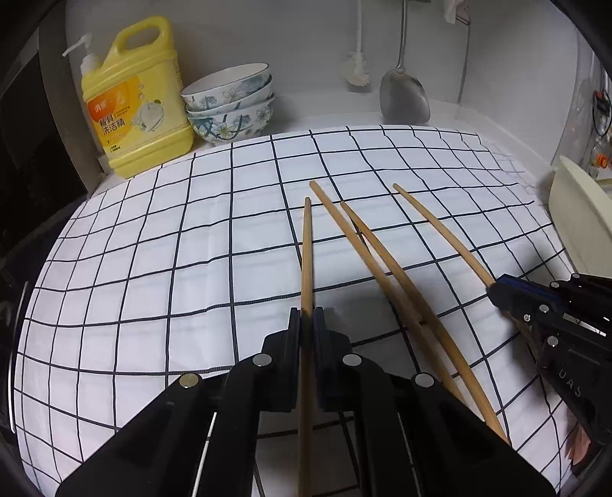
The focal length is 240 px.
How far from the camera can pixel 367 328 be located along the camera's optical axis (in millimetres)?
126

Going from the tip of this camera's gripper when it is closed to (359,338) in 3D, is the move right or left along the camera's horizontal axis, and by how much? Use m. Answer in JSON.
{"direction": "right", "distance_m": 0.030}

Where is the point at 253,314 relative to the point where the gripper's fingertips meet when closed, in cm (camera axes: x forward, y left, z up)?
(0.2, 3.1, 0.0)

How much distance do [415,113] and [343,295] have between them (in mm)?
317

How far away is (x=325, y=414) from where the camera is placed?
3.79 inches

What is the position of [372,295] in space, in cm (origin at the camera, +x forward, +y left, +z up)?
(13.9, -4.1, -2.4)

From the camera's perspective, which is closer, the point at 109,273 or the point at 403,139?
the point at 109,273

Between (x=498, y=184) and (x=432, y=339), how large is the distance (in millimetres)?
250

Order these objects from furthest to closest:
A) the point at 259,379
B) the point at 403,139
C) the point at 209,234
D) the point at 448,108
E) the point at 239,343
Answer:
the point at 448,108 > the point at 403,139 > the point at 209,234 > the point at 239,343 > the point at 259,379

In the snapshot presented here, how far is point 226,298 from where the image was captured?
0.458 ft

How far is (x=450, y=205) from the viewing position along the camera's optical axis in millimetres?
191

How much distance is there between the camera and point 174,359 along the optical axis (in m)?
0.114

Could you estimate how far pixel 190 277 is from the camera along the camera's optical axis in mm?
151

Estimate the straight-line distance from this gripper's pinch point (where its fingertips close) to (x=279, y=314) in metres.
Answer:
0.016

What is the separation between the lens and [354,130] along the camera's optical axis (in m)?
0.258

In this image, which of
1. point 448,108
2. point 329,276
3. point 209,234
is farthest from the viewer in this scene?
point 448,108

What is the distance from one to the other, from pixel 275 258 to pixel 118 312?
0.432ft

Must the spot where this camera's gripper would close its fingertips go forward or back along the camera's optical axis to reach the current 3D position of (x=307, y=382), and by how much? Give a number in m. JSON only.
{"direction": "back", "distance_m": 0.024}

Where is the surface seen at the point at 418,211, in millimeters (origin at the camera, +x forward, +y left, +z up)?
(185, -98, 39)

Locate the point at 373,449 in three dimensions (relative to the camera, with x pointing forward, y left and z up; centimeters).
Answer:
(3.9, -1.6, -4.5)

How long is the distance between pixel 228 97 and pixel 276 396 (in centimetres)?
26.9

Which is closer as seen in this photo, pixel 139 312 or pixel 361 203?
pixel 139 312

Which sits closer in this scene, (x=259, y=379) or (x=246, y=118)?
(x=259, y=379)

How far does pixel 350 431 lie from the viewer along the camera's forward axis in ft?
0.297

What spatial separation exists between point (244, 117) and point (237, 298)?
0.209m

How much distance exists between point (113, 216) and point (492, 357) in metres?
0.368

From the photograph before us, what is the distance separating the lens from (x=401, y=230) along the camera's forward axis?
0.562 feet
